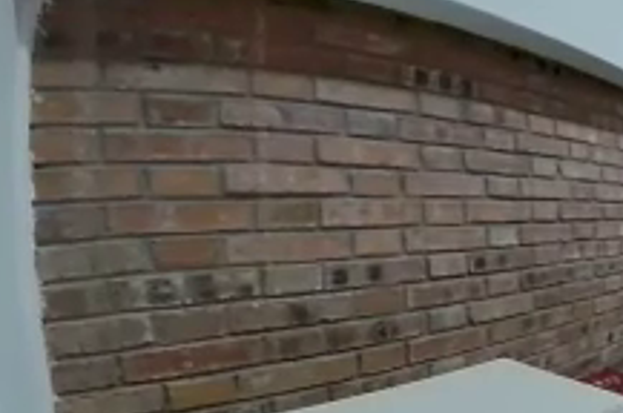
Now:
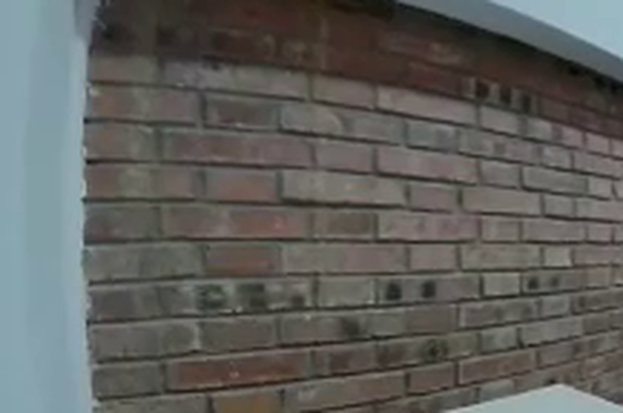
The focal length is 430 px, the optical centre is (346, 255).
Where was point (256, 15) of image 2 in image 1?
[194, 14]
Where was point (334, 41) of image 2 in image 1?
[271, 36]
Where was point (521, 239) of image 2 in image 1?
[465, 220]
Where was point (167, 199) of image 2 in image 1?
[113, 198]
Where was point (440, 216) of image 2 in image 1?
[383, 201]
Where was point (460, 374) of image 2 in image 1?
[411, 353]
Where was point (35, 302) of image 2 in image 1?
out of view
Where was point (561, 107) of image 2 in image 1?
[502, 91]
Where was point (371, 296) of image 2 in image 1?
[319, 282]
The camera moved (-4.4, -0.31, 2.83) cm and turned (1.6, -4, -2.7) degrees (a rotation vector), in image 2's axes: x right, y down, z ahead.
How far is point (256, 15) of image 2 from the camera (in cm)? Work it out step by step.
Same point in image 1: (194, 14)
Lens distortion: too large to triangulate
Depth ≈ 66.2 cm
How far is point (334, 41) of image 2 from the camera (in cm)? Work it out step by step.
Same point in image 1: (271, 36)
Lens distortion: too large to triangulate
Depth ≈ 72.2 cm
